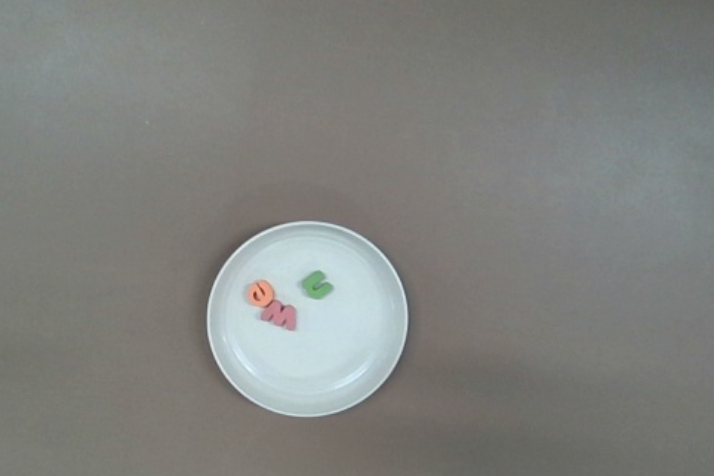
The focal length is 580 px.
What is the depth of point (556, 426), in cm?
62.5
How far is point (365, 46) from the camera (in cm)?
53.9
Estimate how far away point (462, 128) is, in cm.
55.9
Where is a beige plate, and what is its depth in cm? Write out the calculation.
Position in the image: (329, 369)
Endpoints: (206, 319), (408, 319)
Span in the image = 408 - 206 = 202 px
Physical span: about 19.9 cm
Distance from the camera = focal length * physical span / span in the image = 580 * 19.9 / 202 = 57.1 cm
